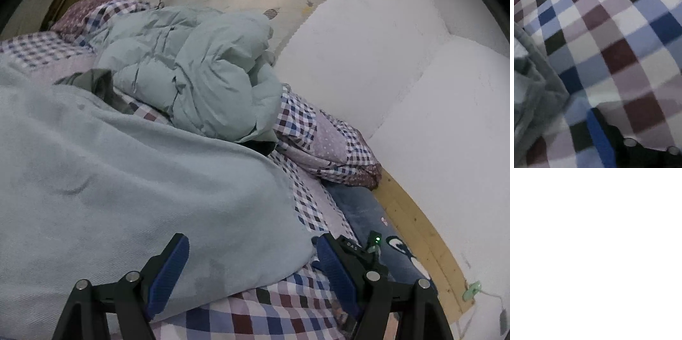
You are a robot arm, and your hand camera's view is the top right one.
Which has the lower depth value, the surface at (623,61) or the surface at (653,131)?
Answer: the surface at (653,131)
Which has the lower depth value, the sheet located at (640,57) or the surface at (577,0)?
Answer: the sheet located at (640,57)
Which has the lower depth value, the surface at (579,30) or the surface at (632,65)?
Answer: the surface at (632,65)
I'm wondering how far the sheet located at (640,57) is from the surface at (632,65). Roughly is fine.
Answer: about 1 centimeter
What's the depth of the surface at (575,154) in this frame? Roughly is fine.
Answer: about 12 centimeters
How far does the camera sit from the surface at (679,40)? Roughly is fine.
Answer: about 12 centimeters
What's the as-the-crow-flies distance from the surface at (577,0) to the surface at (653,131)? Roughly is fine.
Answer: about 16 centimeters
